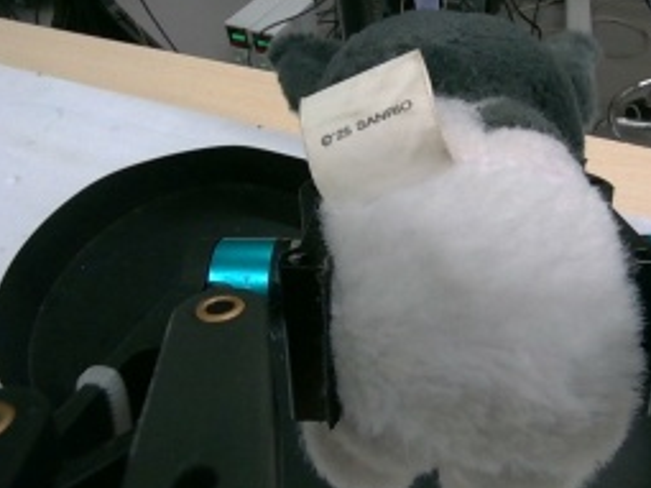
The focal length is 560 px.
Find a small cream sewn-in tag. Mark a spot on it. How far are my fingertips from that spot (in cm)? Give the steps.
Where the fingertips would meet: at (436, 225), depth ≈ 11.2 cm
Small cream sewn-in tag: at (371, 134), depth ≈ 8.2 cm
Forward = object depth - fingertip depth = 8.2 - 11.2 = -3.0 cm
Right of the fingertips ≈ -1.2 cm
Down from the fingertips ≈ -1.5 cm
Distance = √(forward² + right² + down²) = √((-3.0)² + (-1.2)² + (-1.5)²) = 3.6 cm
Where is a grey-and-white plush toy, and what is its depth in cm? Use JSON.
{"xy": [486, 328], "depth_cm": 6.9}
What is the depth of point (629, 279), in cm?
7.8
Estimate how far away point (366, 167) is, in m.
0.08
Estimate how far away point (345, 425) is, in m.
0.08
